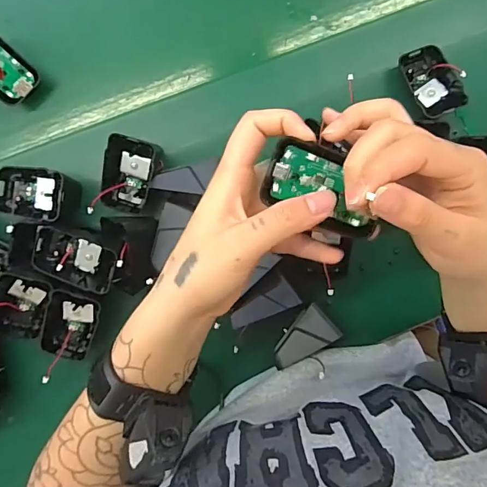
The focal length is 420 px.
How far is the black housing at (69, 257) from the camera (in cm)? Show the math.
Endpoints: (34, 245), (115, 271)
True size ~ 7.2 cm
Apparent size = sqrt((115 - 34)**2 + (271 - 245)**2) = 85 px
Depth = focal length * true size / apparent size = 420 * 7.2 / 85 = 35.6 cm
